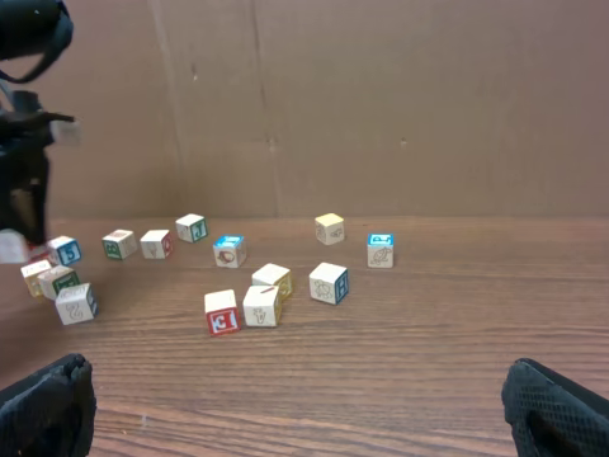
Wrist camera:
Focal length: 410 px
To grasp the hammer-print cube at (220, 300), the gripper must open about 3.0 centimetres.
The pale wooden cube at (263, 304) is approximately 3.7 centimetres in width.
The span of the white cube at (330, 274) from edge to edge is 4.1 centimetres.
From the lens, the white cube at (330, 274) is about 43.2 centimetres away.
